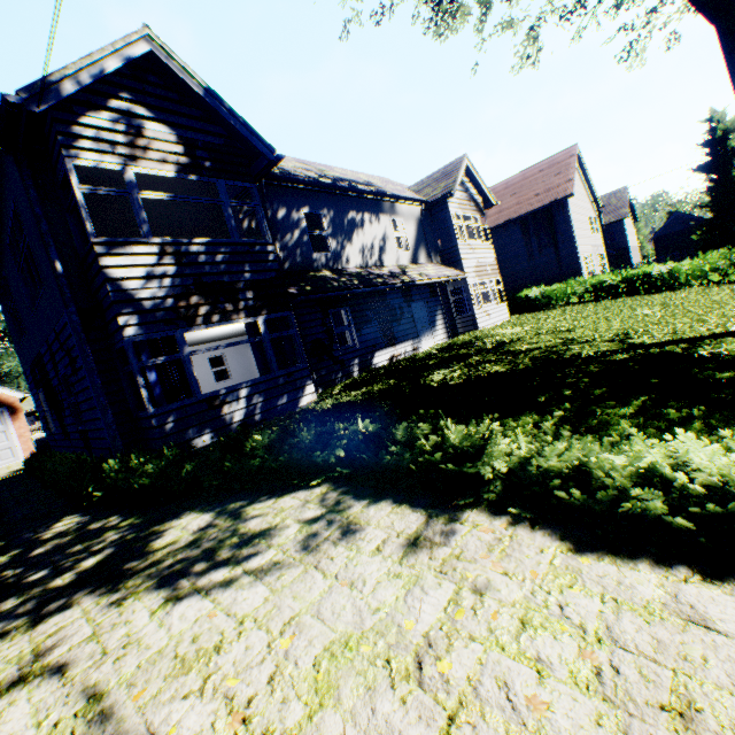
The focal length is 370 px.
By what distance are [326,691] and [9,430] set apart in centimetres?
2601

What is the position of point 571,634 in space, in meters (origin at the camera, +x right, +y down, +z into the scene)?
(1.32, 1.73, 2.38)

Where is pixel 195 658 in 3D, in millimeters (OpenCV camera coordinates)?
(-1289, 2186, 2760)

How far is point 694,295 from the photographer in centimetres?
1611

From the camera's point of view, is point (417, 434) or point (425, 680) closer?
point (425, 680)

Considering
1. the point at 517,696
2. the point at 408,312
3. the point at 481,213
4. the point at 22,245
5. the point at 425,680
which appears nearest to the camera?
the point at 517,696

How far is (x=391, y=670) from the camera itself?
2.38 metres

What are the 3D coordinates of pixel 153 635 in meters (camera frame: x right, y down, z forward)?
(-1.79, 2.24, 3.07)

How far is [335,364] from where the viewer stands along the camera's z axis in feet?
41.5

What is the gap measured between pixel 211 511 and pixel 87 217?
240 inches

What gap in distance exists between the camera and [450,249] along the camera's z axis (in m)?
18.2

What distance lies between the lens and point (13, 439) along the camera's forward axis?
1995 cm

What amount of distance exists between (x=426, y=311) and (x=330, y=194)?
6673 millimetres

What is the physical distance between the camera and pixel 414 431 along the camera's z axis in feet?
15.4

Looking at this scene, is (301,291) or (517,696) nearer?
(517,696)

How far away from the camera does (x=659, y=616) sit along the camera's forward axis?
2.38 m

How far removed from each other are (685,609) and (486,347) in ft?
36.3

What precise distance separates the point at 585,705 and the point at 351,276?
1221 cm

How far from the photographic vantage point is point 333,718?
2.16 metres

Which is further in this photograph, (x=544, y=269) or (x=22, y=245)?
(x=544, y=269)

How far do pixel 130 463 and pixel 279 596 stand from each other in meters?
5.50

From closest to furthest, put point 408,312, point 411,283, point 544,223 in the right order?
point 411,283
point 408,312
point 544,223

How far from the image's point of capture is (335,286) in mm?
11633
